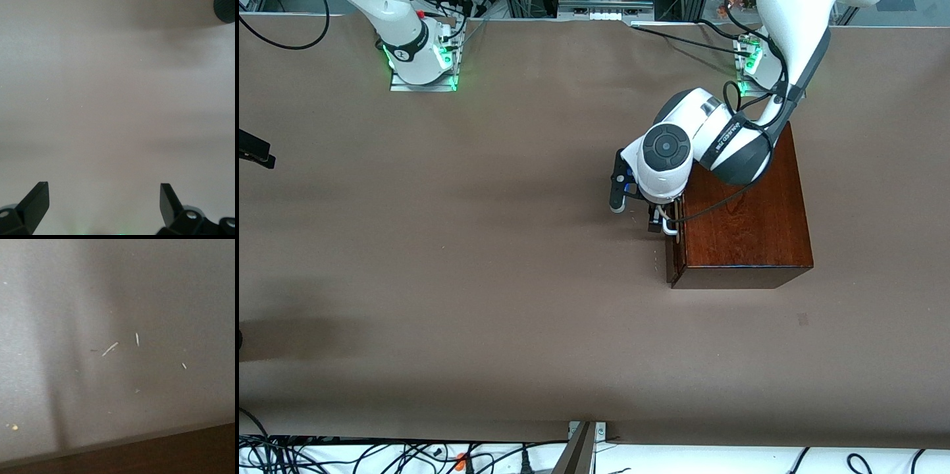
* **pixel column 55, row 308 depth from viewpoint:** 0.283 metres.
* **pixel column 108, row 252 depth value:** 0.282 metres.
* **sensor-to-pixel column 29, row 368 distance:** 0.288 metres.
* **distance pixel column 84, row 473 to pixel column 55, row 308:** 0.128 metres.
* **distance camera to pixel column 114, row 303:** 0.288 metres.
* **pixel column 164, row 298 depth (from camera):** 0.293 metres.
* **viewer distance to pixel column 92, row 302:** 0.286 metres.
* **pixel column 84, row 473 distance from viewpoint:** 0.260 metres.
